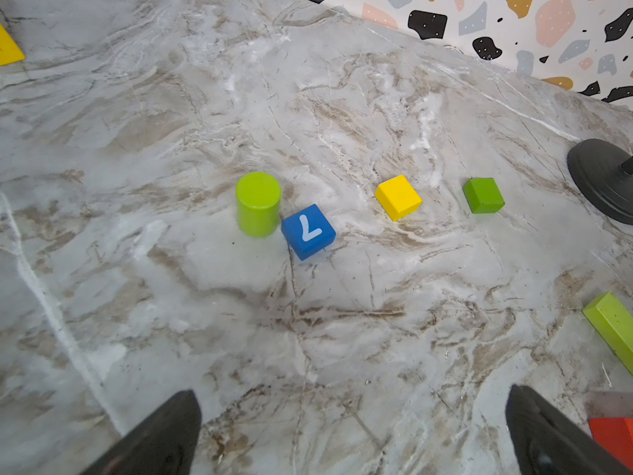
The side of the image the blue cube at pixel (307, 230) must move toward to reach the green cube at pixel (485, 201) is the right.
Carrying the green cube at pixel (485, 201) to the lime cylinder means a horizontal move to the left in the frame.
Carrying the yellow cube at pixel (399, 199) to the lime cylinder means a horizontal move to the left in the frame.
